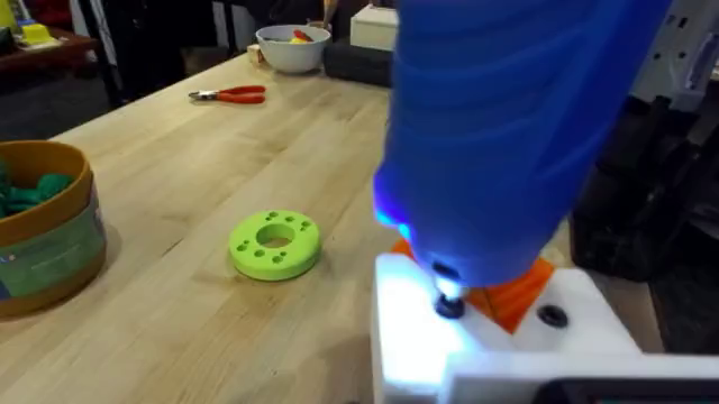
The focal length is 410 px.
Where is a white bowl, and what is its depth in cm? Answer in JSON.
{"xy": [291, 46], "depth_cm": 79.0}
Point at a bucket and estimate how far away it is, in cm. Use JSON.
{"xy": [45, 242], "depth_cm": 31.3}
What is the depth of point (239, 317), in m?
0.347
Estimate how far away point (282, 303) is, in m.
0.360
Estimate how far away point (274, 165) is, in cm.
55.2
